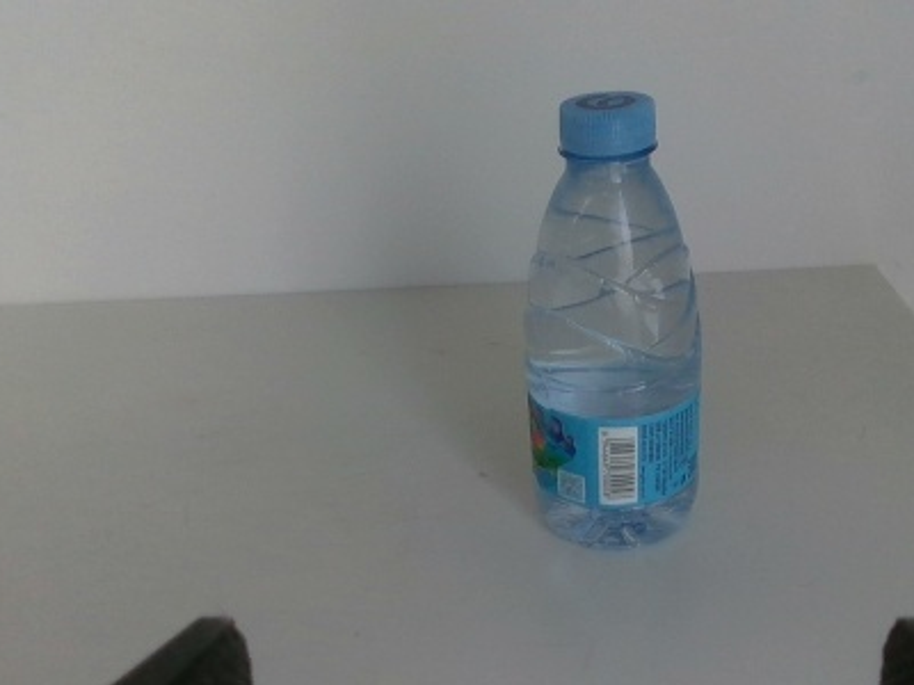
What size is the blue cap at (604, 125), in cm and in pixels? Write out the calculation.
Physical span ≈ 3.0 cm
Edges: (560, 125), (654, 125)
Span in the image = 654 - 560 = 94 px
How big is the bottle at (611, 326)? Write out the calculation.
Physical span ≈ 16.7 cm
Edges: (601, 95), (622, 546)
Span in the image = sqrt((622 - 601)^2 + (546 - 95)^2) = 451 px
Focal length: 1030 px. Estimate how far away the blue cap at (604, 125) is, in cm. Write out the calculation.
Depth = focal length * physical span / span in the image = 1030 * 3.0 / 94 = 32.9 cm
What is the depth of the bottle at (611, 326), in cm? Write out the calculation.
Depth = focal length * physical span / span in the image = 1030 * 16.7 / 451 = 38.1 cm
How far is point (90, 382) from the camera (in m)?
0.56
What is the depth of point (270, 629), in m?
0.38
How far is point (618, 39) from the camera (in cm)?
56.7
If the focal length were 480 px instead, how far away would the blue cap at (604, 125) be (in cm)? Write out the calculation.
Depth = focal length * physical span / span in the image = 480 * 3.0 / 94 = 15.3 cm
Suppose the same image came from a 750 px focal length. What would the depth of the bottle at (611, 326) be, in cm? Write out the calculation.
Depth = focal length * physical span / span in the image = 750 * 16.7 / 451 = 27.8 cm
